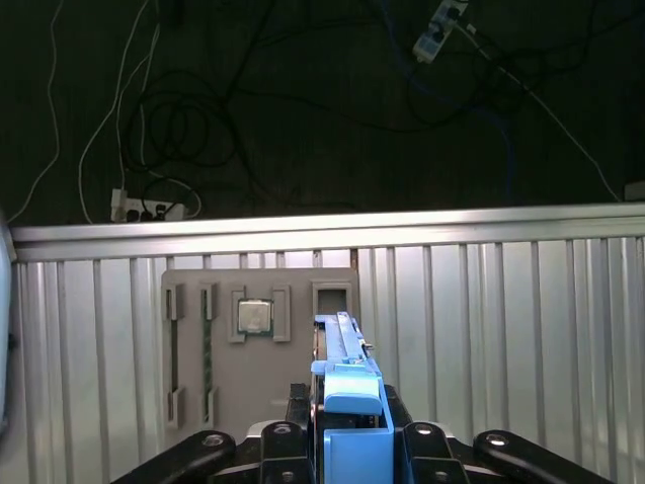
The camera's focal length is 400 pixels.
**Question:** How far does the camera sit from point 463,436?
**Answer:** Approximately 0.43 meters

**Question:** How far does the camera sit from point 251,28?
**Answer:** Approximately 1.28 meters

**Question:** How far does the camera sit from point 10,296?
**Answer:** Approximately 0.40 meters

**Question:** How far does the camera sit from point 397,146?
**Answer:** Approximately 1.29 meters

